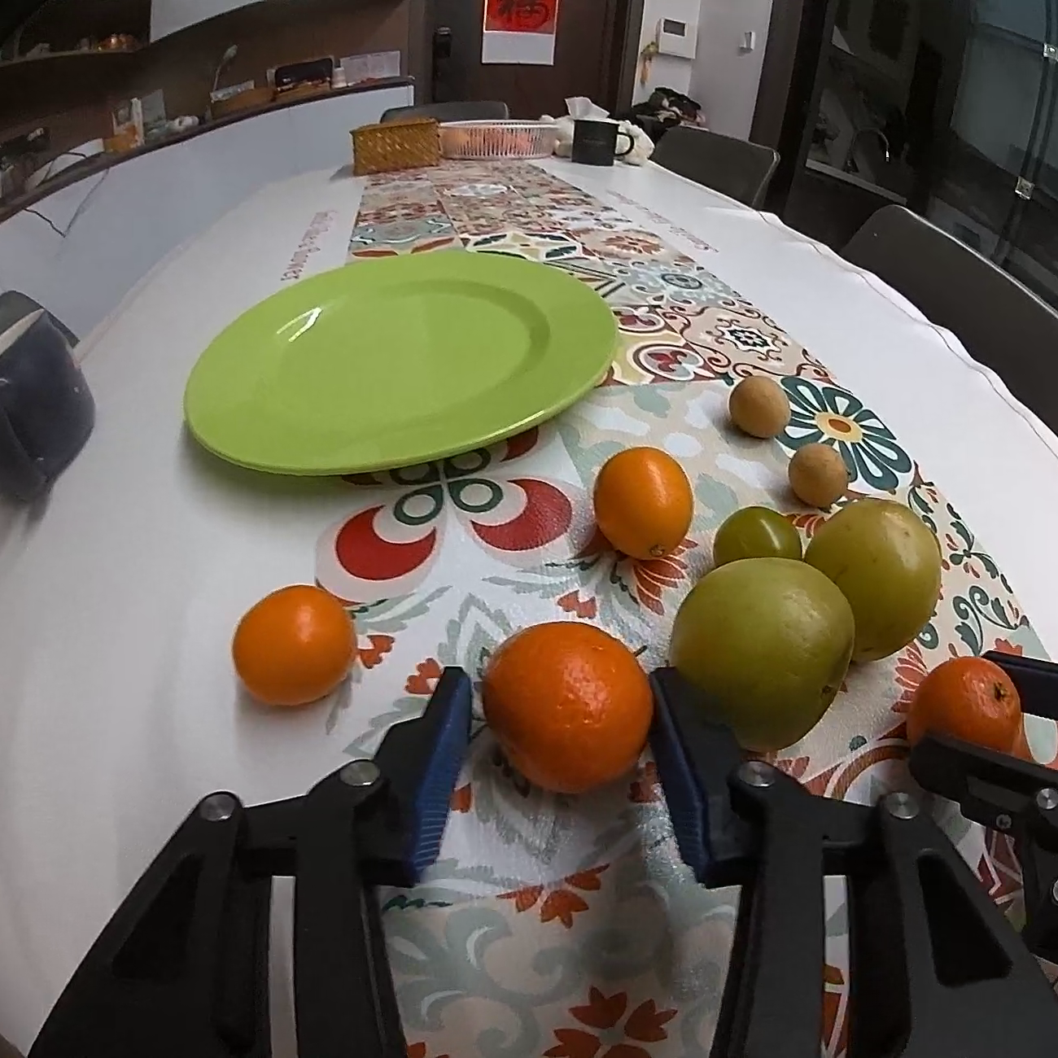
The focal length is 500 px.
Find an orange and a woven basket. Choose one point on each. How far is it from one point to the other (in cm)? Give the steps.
Orange: at (568, 707), depth ~ 9.5 cm
Woven basket: at (394, 150), depth ~ 63.3 cm
Offset across the image ~ 79.5 cm
Depth offset = 63.3 - 9.5 = 53.8 cm
Distance = sqrt(offset across the image**2 + depth offset**2) = sqrt(79.5**2 + 53.8**2) = 96.0 cm
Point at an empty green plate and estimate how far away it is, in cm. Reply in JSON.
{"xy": [402, 359], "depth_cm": 22.5}
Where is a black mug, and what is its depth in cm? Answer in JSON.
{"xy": [595, 138], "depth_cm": 69.2}
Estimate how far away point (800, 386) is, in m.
0.25
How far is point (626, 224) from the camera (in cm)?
43.2
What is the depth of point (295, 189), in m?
0.63
